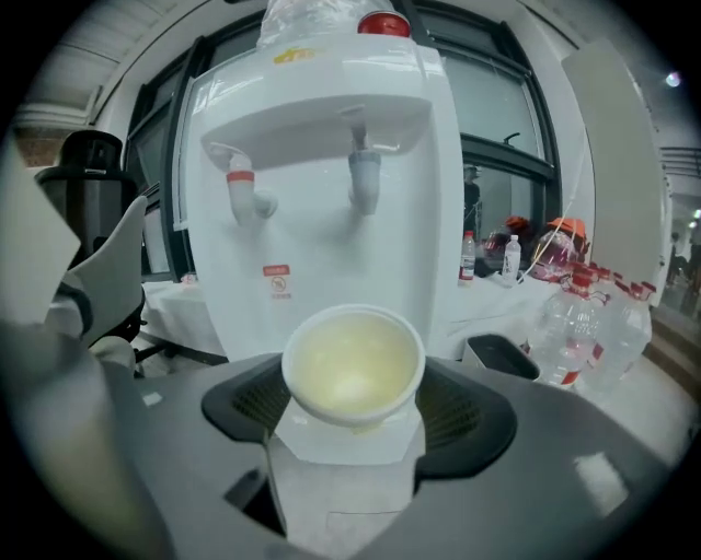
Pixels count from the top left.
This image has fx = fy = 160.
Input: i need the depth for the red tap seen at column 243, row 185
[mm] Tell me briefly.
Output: About 118 mm.
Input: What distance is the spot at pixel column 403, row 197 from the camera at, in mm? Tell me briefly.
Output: Somewhere near 159 mm.
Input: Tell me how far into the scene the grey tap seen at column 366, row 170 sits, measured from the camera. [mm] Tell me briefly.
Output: 119 mm or so.
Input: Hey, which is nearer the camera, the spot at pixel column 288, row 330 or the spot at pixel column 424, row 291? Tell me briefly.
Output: That would be the spot at pixel column 424, row 291.
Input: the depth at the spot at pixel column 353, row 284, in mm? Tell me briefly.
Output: 189 mm or so.
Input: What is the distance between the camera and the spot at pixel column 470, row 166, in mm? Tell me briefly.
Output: Approximately 740 mm.
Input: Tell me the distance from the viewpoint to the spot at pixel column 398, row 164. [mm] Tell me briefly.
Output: 149 mm from the camera.
